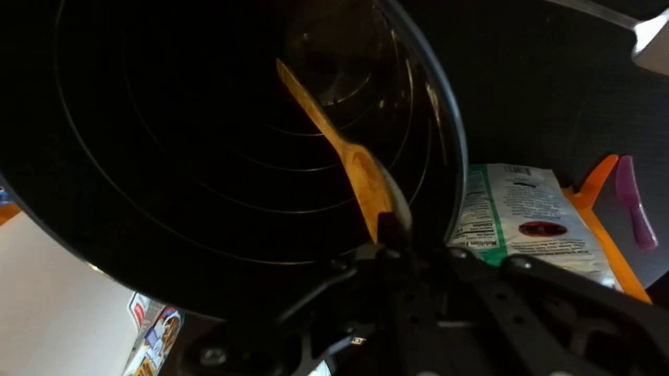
estimated depth of the wooden spoon at column 360, row 172:
19.1 cm
camera depth of the point at column 244, row 332:
9.1 cm
lens-to-point at column 553, row 138 distance:
45.3 cm
the point at column 636, row 167 camera distance:
45.8 cm
the point at column 442, row 360 distance from lens:
7.4 cm
camera-to-point at column 145, row 345 distance:
59.6 cm
range to the point at column 464, row 256:
12.6 cm
depth reading for the point at column 492, row 56:
40.7 cm
